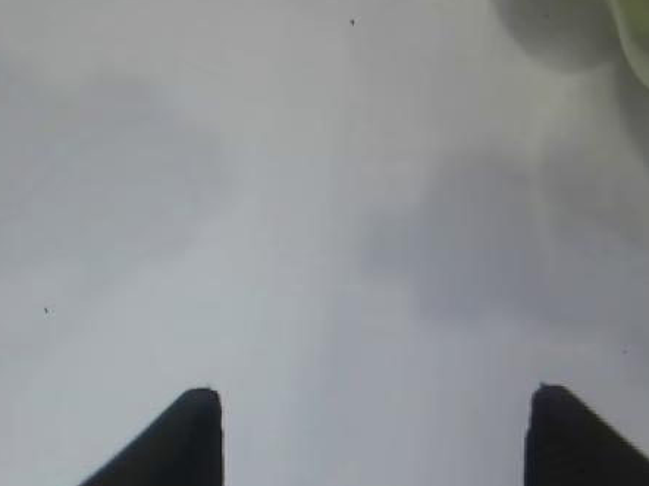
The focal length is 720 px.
Q: So how far away from us is pixel x=491, y=218 in this picture (meters)?
A: approximately 0.261 meters
Q: Estimate the distance between the camera and pixel x=226, y=428. (in meters)
A: approximately 0.248 meters
Q: Need depth of pixel x=323, y=166 from the camera. (in meters)
A: approximately 0.261 meters
